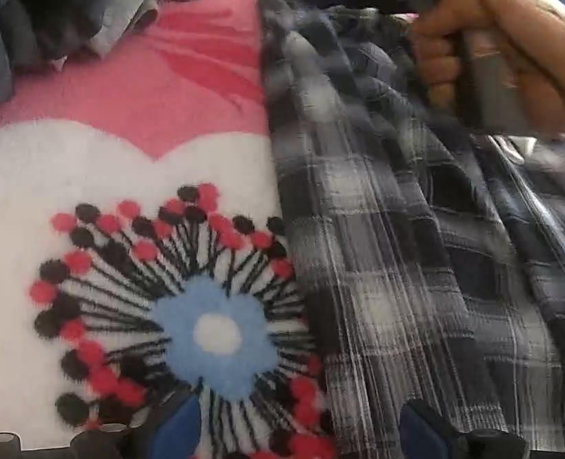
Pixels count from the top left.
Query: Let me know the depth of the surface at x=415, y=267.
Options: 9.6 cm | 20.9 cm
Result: 20.9 cm
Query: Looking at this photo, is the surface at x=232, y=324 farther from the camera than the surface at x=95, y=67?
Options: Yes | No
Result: No
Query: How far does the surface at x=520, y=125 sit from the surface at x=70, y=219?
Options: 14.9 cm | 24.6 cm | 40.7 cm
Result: 24.6 cm
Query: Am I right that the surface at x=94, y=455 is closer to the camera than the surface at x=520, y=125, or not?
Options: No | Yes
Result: Yes
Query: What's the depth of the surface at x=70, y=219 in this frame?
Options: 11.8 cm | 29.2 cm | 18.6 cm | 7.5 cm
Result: 18.6 cm
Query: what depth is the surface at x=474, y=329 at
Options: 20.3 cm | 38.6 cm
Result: 20.3 cm
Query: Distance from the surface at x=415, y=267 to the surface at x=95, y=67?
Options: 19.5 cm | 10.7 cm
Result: 19.5 cm
